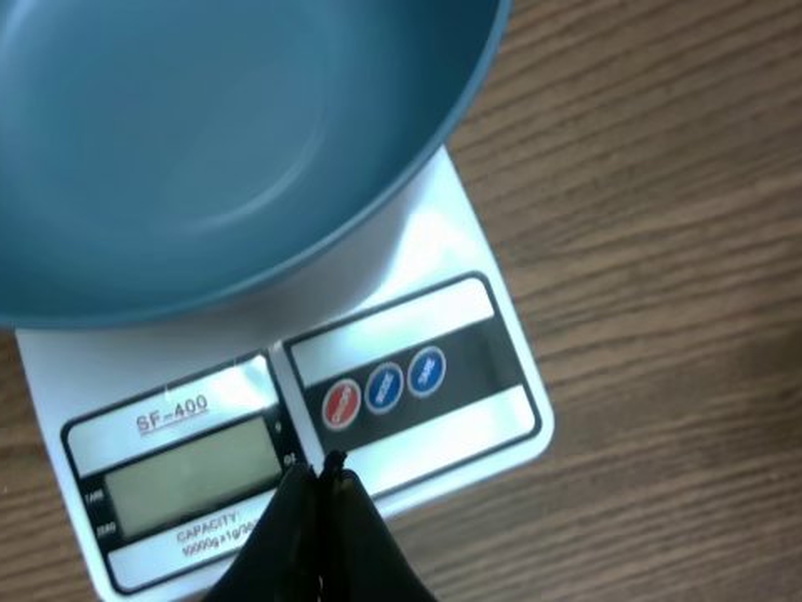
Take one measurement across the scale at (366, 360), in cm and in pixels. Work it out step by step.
Physical span ≈ 15.2 cm
Edges: (57, 479), (507, 296)
Apparent span = √((507 - 57)² + (479 - 296)²) = 486 px
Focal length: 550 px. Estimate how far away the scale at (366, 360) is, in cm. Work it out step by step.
Distance = focal length × physical span / apparent span = 550 × 15.2 / 486 = 17.2 cm
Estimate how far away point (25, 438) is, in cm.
18.6
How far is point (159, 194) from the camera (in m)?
0.164
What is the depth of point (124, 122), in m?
0.169
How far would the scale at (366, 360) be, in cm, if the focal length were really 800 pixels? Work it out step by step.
Distance = focal length × physical span / apparent span = 800 × 15.2 / 486 = 25.0 cm
